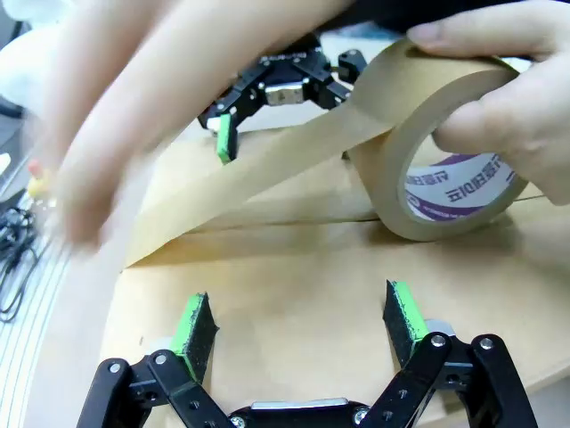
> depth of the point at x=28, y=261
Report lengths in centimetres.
51.9 centimetres, roughly.
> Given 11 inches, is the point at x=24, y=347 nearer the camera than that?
No.
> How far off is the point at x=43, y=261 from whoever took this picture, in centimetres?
Looks like 52.3 centimetres.
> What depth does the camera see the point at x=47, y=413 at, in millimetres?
The point at x=47, y=413 sits about 206 millimetres away.
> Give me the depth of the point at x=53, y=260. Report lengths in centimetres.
52.4 centimetres from the camera.
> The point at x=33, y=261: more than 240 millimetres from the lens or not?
Yes.
